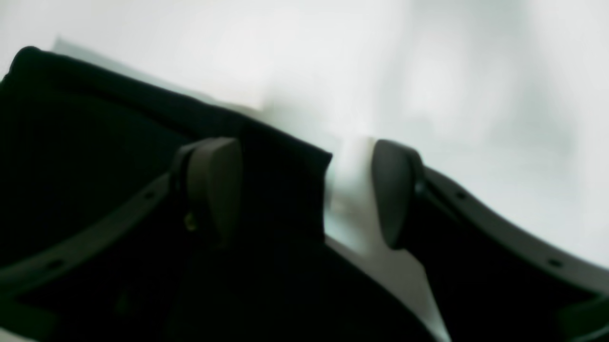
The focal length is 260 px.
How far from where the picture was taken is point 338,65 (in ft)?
0.49

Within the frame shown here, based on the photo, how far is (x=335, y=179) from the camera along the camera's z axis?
15.3 centimetres

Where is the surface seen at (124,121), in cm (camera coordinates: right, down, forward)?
(-9.7, -2.7, 13.9)

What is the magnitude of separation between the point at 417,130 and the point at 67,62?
0.20 metres

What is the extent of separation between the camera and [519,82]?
0.440ft

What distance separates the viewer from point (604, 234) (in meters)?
0.13

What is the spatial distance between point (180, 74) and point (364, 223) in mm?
153

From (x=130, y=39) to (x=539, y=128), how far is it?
257mm

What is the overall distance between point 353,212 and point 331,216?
13mm

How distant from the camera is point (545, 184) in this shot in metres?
0.13

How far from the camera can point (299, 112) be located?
0.512ft

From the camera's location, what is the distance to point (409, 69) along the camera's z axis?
0.466 ft

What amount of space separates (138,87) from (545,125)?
215 millimetres

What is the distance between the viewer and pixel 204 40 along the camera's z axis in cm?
16.9

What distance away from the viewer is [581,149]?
5.17 inches

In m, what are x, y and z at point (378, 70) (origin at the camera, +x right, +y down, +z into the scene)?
(0.041, -0.056, 0.146)

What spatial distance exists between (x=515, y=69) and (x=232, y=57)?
6.30 inches

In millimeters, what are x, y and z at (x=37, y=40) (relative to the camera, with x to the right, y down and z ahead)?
(-209, -102, 199)
